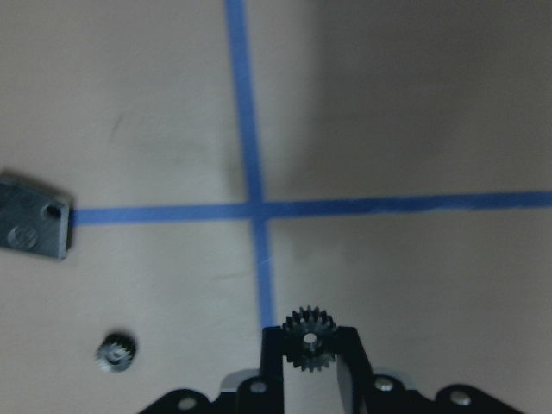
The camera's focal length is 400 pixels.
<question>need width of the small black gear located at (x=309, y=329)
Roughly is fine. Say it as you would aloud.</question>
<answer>two centimetres</answer>
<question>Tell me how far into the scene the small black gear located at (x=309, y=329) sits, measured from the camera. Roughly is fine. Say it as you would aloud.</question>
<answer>fifteen centimetres</answer>
